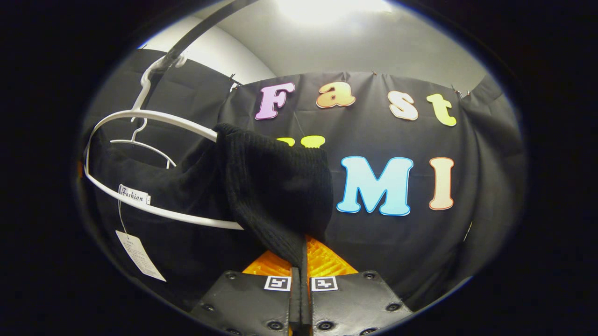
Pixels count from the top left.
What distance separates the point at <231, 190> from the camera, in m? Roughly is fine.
0.11

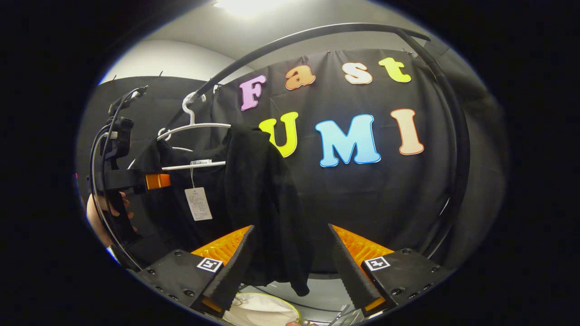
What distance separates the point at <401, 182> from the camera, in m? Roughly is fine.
0.65

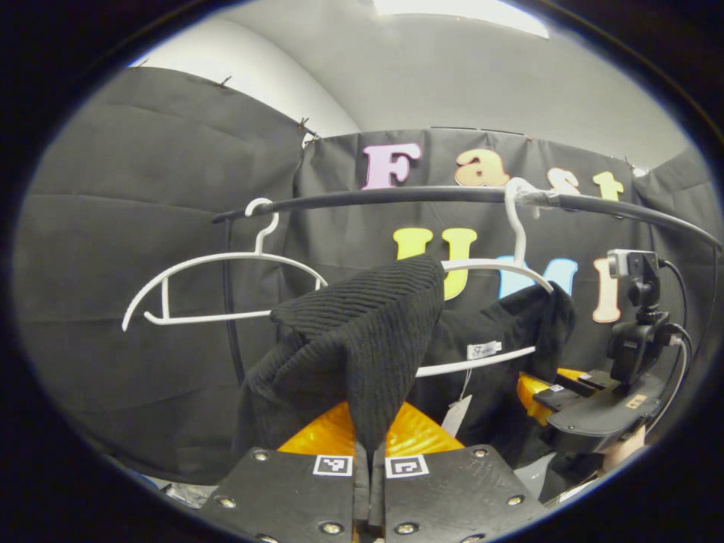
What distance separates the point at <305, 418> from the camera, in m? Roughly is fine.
0.12

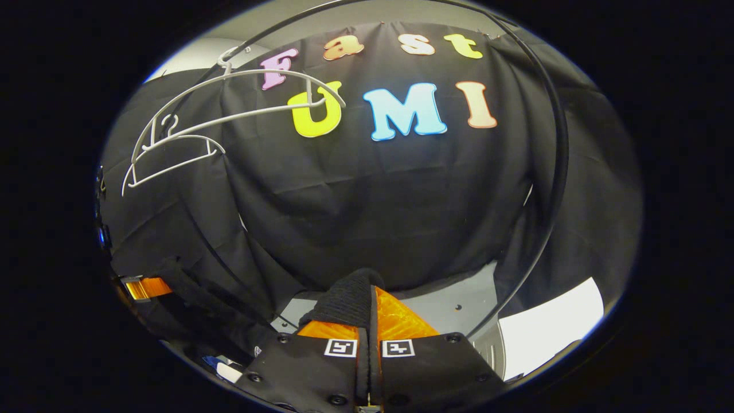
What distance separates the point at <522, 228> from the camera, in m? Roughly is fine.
0.85

